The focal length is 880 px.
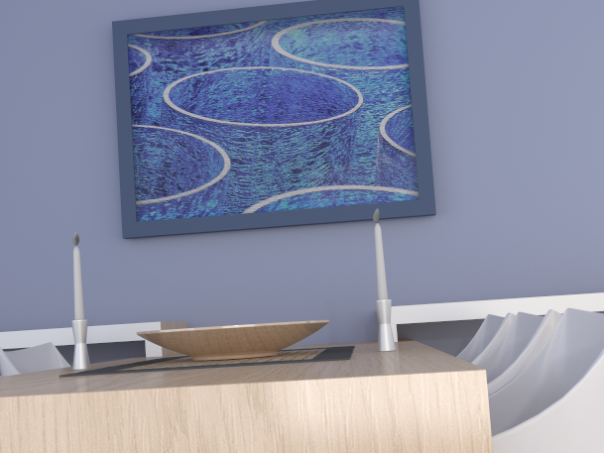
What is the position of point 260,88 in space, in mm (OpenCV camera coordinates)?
(-168, -554, 3553)

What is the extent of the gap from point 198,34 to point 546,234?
1605 mm

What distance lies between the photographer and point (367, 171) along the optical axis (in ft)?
11.4

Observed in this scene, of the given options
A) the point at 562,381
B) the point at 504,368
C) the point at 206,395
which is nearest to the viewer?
the point at 206,395

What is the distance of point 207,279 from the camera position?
356cm

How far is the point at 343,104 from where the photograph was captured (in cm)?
352

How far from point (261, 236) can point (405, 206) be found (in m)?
0.59

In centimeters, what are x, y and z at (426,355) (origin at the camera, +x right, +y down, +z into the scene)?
(24, 25, 171)

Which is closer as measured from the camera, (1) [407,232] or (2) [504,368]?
(2) [504,368]

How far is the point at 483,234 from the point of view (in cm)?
349

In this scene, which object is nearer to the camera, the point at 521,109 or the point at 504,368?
the point at 504,368

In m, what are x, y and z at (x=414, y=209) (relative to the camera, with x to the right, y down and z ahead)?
(0.44, -0.06, 3.45)

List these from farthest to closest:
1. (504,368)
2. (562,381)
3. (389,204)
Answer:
(389,204), (504,368), (562,381)

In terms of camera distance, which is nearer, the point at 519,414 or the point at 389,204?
the point at 519,414

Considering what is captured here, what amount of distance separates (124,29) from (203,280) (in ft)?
3.56

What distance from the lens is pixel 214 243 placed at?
11.7 ft

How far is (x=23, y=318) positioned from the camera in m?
3.60

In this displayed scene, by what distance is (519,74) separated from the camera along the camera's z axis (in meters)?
3.54

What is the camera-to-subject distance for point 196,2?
3686 mm

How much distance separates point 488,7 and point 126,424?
2844 millimetres

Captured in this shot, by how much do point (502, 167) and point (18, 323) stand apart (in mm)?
2067

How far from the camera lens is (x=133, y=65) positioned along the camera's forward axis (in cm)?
361

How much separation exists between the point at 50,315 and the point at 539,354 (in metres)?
2.40
